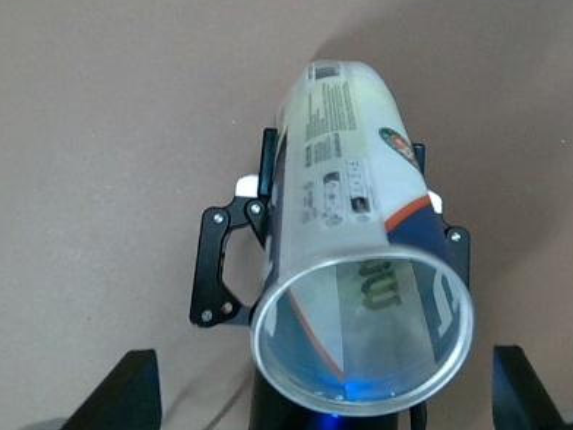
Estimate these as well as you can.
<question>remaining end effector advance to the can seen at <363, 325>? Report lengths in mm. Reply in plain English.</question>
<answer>In the pointing direction, the distance still to close between the jaws and the can seen at <363, 325> is 44 millimetres.</answer>
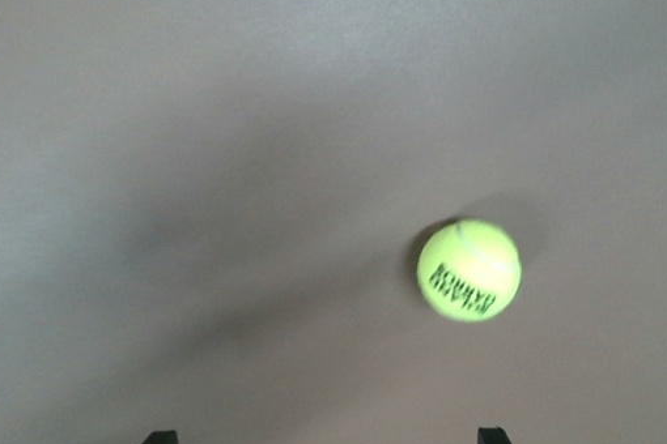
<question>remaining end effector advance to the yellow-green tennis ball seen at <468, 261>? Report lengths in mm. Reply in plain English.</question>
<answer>In the pointing direction, the distance still to close between the jaws and the yellow-green tennis ball seen at <468, 261> is 159 millimetres.</answer>
